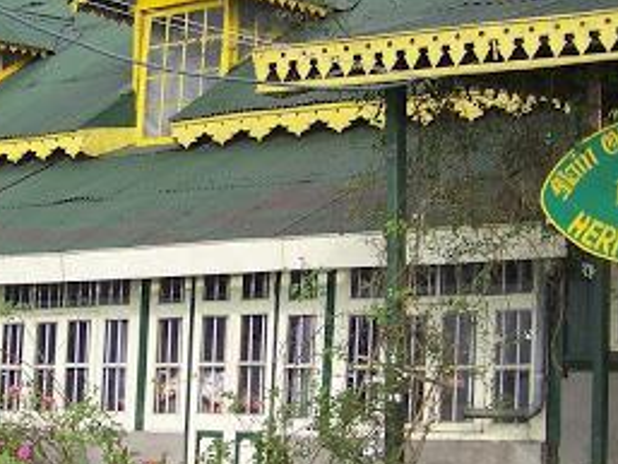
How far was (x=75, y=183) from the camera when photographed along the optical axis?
18.2m

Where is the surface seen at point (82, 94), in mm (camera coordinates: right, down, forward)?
(-2667, -1617, 20242)

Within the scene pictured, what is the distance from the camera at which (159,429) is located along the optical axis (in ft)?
53.4

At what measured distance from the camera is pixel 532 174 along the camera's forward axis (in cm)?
1276

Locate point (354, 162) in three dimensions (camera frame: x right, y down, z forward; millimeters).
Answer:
(410, -628, 15557)

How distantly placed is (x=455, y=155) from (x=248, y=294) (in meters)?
3.32

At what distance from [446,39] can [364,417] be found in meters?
2.49

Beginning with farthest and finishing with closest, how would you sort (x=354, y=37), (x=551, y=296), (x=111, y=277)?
1. (x=111, y=277)
2. (x=551, y=296)
3. (x=354, y=37)

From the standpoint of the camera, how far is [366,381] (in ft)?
38.4

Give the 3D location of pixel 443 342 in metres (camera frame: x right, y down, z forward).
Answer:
(0.96, 0.79, 12.43)

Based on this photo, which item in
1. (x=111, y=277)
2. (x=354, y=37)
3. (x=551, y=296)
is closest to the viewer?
(x=354, y=37)

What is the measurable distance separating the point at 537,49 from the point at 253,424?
19.6 feet

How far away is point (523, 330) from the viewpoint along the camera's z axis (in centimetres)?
1357

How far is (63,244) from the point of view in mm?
16198

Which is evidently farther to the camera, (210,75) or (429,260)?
(210,75)

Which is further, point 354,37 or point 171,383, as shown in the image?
point 171,383

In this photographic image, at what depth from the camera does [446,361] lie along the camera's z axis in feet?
39.1

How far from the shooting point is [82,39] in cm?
2248

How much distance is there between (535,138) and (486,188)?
0.51m

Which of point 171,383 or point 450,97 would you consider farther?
point 171,383

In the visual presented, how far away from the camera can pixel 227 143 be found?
17.5 m

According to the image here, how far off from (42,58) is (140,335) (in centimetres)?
716

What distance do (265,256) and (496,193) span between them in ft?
7.38
